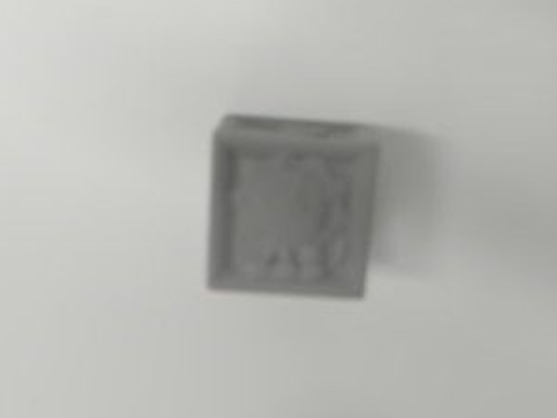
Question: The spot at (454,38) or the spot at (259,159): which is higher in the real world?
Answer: The spot at (259,159) is higher.

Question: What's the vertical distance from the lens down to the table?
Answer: It's 36.0 centimeters up.

